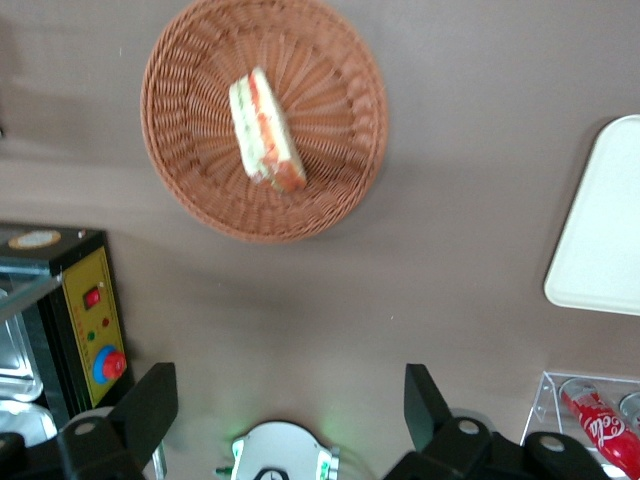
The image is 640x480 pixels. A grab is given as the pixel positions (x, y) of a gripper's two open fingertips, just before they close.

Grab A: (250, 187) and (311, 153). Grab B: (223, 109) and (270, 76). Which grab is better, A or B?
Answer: A

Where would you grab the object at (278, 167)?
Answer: [[239, 163], [292, 130]]

